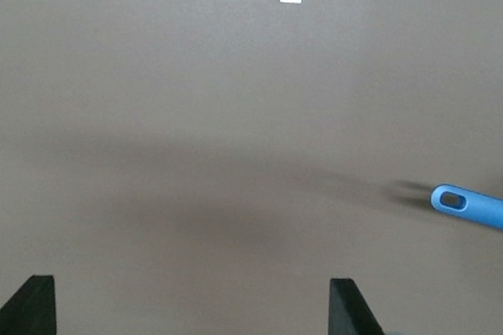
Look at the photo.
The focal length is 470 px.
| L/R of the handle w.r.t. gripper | Right |
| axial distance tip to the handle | 12 inches |
